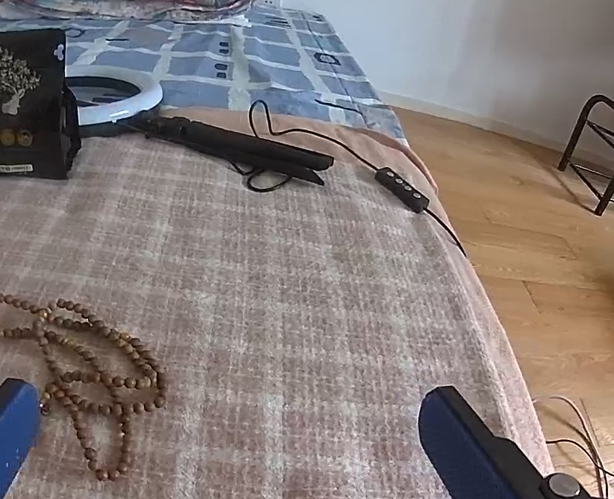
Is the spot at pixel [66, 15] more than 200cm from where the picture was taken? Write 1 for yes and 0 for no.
0
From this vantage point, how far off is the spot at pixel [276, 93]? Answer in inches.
27.9in
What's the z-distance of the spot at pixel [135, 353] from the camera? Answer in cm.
27.0cm
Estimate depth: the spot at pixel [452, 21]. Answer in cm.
153.4cm
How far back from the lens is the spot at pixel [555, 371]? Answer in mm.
825mm
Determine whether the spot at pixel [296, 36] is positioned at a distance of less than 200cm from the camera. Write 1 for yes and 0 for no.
1
